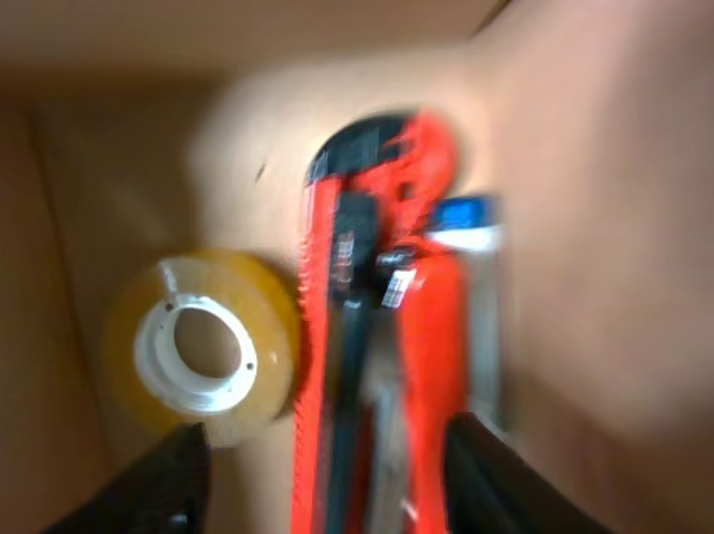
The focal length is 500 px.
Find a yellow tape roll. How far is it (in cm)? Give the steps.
Location: (214, 280)
Edges: (107, 323), (296, 365)
Size in pixels = √((296 − 107)² + (365 − 323)²) = 194 px
True size ≈ 6.0 cm
Distance = focal length × true size / size in pixels = 500 × 6.0 / 194 = 15.5 cm
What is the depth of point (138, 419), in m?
0.160
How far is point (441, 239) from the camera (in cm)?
13.9
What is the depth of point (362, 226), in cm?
13.7
